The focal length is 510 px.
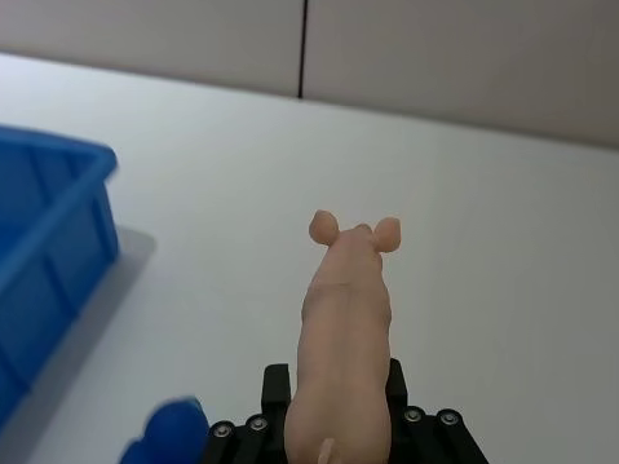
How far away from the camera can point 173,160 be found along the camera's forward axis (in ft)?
1.35

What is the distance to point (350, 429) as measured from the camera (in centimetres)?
13.4

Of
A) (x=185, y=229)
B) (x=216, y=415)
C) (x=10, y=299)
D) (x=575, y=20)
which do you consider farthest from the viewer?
(x=575, y=20)

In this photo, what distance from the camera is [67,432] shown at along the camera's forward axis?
0.774 ft

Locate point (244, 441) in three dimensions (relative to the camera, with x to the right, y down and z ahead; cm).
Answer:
(-1.8, 5.8, 14.0)

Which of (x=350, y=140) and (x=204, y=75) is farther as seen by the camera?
(x=204, y=75)

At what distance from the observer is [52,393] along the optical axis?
25.0 cm

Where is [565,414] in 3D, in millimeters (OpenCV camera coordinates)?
(135, 96, 261)

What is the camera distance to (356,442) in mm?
133

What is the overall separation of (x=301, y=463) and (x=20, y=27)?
0.54m

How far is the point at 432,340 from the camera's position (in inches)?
11.49

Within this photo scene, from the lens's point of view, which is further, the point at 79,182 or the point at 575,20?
the point at 575,20

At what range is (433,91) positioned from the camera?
1.574ft

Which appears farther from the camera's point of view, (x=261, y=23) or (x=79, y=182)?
(x=261, y=23)

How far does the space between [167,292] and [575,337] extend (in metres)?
0.25

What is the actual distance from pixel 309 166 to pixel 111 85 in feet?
0.72

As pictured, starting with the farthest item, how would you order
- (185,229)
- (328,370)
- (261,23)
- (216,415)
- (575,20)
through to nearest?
(261,23)
(575,20)
(185,229)
(216,415)
(328,370)

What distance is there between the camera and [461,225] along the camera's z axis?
1.229 feet

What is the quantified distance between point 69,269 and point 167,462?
0.407 feet

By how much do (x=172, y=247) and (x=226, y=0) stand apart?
9.87 inches

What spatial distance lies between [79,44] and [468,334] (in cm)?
46.0

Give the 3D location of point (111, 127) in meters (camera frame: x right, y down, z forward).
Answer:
(-0.169, -0.090, 0.441)

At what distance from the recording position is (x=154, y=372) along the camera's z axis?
10.36 inches
